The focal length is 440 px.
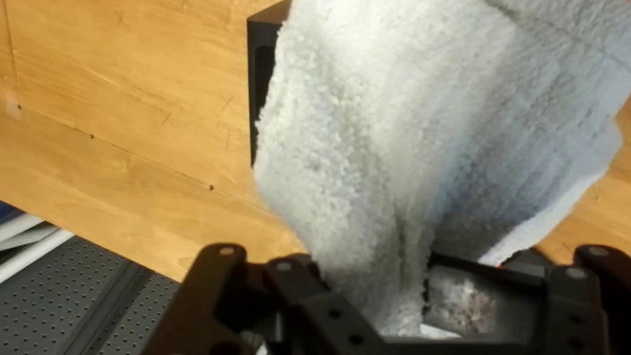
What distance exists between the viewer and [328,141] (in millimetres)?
132

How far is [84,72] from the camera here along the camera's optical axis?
40.4 centimetres

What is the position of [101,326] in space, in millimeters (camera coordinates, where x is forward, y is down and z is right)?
(929, 318, -455)

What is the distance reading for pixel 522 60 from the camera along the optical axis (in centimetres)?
12.8

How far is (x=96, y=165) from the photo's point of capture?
46.0 cm

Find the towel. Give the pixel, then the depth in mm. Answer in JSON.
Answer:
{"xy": [409, 110], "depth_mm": 131}

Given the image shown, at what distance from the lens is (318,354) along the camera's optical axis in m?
0.09

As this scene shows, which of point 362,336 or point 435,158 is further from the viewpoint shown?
point 435,158

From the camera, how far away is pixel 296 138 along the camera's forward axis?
135mm

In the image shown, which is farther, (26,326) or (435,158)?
(26,326)

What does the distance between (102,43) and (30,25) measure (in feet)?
0.25

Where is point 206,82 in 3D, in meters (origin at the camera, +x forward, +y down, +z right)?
(0.373, -0.081, -0.092)

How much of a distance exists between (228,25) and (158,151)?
15.1 cm

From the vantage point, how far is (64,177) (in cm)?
48.2

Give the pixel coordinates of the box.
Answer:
(260, 74)

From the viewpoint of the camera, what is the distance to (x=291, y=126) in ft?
0.45

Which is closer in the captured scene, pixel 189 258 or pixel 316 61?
pixel 316 61

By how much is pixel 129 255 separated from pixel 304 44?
0.46 metres

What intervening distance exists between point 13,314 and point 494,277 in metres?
1.04
